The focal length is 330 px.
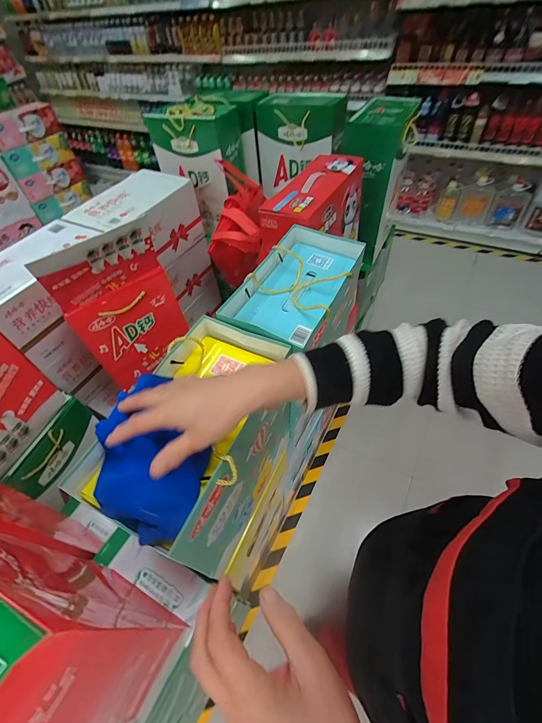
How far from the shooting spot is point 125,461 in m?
0.374

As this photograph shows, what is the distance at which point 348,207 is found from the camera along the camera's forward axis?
81.0cm

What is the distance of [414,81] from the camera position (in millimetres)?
1860

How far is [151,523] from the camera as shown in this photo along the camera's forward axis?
0.325 meters

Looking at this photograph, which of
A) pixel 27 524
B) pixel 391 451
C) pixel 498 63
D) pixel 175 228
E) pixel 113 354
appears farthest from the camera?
pixel 498 63

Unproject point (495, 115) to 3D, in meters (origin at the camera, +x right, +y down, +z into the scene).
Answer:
(1.270, -1.389, 1.861)

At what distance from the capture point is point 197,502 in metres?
0.361

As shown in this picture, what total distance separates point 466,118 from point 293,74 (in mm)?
1078

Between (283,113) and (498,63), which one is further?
(498,63)

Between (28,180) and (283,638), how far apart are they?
226.8cm

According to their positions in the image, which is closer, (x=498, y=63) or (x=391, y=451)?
(x=391, y=451)

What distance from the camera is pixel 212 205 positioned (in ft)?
3.976

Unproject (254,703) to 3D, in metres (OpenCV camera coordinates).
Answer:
(-0.011, 0.217, 0.209)

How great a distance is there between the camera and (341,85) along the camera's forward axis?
2.068m

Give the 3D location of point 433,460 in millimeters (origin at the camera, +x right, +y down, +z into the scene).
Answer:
(670, 408, 1355)

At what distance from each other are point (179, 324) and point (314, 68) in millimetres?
2134

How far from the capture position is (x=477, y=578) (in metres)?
0.218

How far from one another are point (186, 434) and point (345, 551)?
1199 millimetres

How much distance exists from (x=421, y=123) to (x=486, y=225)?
0.778 m

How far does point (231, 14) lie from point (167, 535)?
291.3cm

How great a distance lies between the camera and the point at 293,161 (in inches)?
44.58

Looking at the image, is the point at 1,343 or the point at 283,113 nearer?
the point at 1,343

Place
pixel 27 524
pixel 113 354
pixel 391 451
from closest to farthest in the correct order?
pixel 27 524 → pixel 113 354 → pixel 391 451
